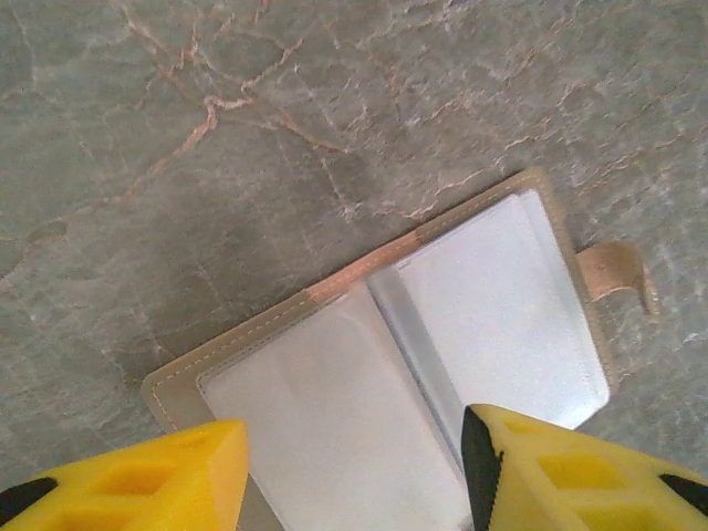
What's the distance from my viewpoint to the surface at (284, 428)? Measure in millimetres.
About 145 millimetres
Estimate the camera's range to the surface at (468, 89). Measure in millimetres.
About 158 millimetres
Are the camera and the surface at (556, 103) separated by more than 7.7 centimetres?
Yes
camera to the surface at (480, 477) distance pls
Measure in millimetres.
About 79 millimetres
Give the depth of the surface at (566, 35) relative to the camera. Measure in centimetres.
About 17 centimetres
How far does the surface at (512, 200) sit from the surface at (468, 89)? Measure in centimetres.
About 4 centimetres
